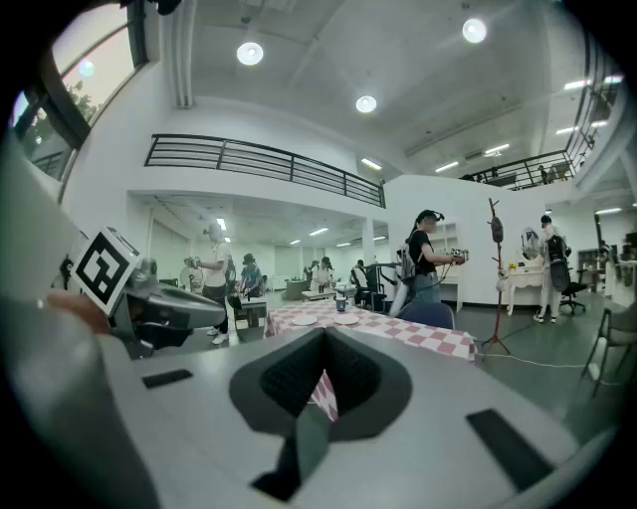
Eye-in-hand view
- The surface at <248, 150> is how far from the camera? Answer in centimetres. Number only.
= 260
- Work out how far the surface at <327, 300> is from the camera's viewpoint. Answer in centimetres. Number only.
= 137
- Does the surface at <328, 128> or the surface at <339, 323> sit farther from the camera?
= surface at <328, 128>
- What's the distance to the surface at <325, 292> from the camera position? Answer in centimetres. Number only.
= 324
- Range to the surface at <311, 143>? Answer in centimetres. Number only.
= 352
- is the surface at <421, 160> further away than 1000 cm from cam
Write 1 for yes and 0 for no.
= 0
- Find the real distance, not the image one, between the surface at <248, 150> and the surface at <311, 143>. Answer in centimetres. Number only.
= 174
